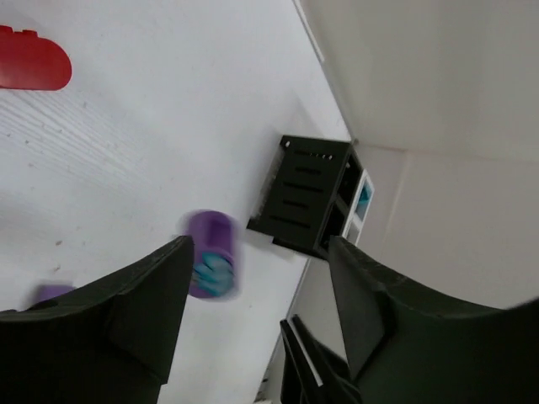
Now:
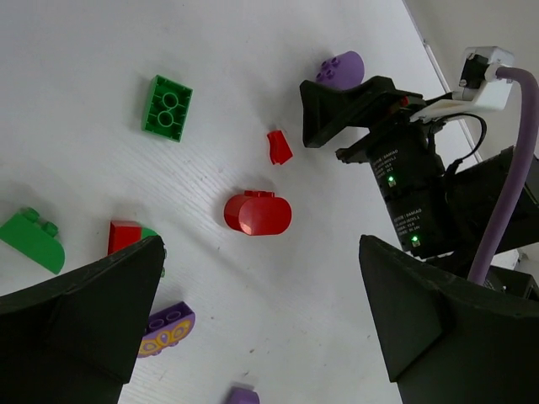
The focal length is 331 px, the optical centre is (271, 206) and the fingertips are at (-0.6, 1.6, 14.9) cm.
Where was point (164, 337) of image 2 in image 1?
out of view
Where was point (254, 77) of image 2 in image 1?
out of view
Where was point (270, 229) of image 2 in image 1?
[40, 82]
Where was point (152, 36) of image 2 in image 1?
out of view
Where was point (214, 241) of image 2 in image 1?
out of view
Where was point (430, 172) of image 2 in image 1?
out of view
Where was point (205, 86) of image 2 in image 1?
out of view
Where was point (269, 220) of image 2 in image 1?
[35, 71]
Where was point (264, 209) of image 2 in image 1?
[25, 55]
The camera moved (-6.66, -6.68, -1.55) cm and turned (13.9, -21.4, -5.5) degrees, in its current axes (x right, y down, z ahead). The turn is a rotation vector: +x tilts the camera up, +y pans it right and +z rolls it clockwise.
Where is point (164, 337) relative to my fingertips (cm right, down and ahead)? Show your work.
Match in image 1: out of view, so can't triangulate
Depth by eye: about 28.3 cm
Right of the camera: about -9.3 cm
Down from the camera: about 11.3 cm
From the fingertips = (right, down, depth) - fingertips = (-9.3, 11.3, 28.3) - (-0.6, 1.6, 14.9) = (-8.7, 9.7, 13.4) cm
Is that point where the fingertips would close? no
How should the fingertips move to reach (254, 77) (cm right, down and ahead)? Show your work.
Match in image 1: out of view, so can't triangulate
Depth by eye: about 33.9 cm
Right of the camera = (x - centre x) * depth / focal length = (254 - 271) * 33.9 / 331 = -1.7 cm
Down from the camera = (y - centre y) * depth / focal length = (77 - 206) * 33.9 / 331 = -13.2 cm
From the fingertips = (right, down, depth) - fingertips = (-1.7, -13.2, 33.9) - (-0.6, 1.6, 14.9) = (-1.1, -14.8, 19.0) cm
Is that point where the fingertips would close? no
